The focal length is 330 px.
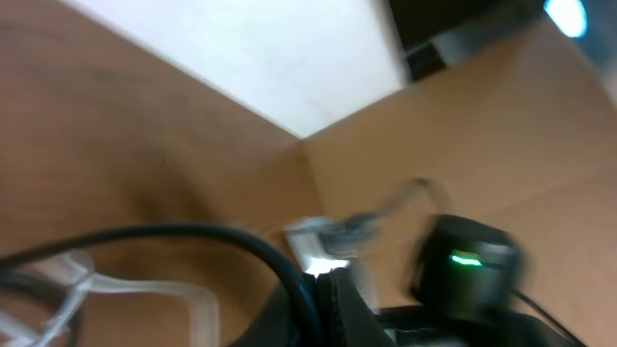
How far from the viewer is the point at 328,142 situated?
1.030 meters

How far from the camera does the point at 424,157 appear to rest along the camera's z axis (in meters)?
0.893

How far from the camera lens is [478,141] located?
0.834 metres

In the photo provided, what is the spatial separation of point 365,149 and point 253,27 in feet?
1.646

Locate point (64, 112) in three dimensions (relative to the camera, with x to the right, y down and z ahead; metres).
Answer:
(-0.270, -0.067, 0.365)

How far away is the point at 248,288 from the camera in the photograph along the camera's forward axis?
52.3 centimetres

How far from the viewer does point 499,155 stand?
80.5 cm

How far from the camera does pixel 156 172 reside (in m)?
0.451

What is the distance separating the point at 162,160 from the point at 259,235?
231 millimetres

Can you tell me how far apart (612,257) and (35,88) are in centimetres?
100.9

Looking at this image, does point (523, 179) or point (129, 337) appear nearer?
point (129, 337)

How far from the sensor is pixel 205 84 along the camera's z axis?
679 millimetres

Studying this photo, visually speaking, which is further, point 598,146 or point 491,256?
point 598,146

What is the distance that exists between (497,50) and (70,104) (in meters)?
0.951

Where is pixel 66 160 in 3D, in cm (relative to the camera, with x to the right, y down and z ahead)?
(-25.2, -1.4, 34.5)

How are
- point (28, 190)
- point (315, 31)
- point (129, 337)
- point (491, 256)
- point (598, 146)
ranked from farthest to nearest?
point (598, 146) → point (315, 31) → point (129, 337) → point (28, 190) → point (491, 256)

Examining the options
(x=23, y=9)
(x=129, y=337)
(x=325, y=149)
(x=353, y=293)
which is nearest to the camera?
(x=353, y=293)

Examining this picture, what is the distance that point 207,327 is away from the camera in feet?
1.372

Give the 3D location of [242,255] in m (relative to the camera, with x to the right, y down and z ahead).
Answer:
(-0.109, 0.135, 0.546)

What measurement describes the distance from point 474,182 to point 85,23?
84.5cm

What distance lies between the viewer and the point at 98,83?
426 mm

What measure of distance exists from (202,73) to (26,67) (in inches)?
12.85

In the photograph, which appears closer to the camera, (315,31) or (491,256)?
(491,256)
